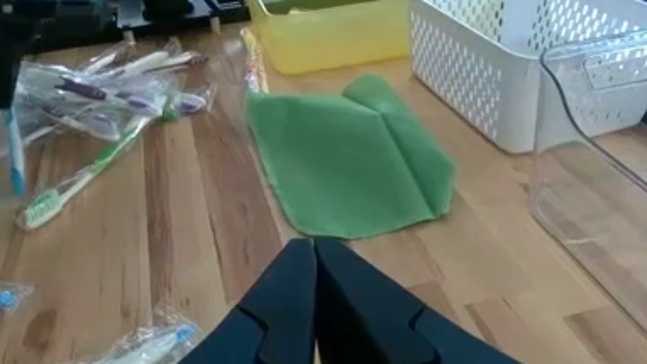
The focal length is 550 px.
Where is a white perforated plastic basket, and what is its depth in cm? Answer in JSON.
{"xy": [492, 16], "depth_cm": 55.1}
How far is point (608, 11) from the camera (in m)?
0.454
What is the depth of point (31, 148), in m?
0.481
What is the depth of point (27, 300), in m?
0.338
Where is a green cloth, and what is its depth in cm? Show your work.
Pixel: (356, 163)
Edges: (266, 172), (435, 144)
Size in pixels = √((435 − 266)² + (172 − 144)²) = 171 px
Real size ≈ 12.7 cm
Distance = focal length × real size / size in pixels = 550 × 12.7 / 171 = 40.8 cm
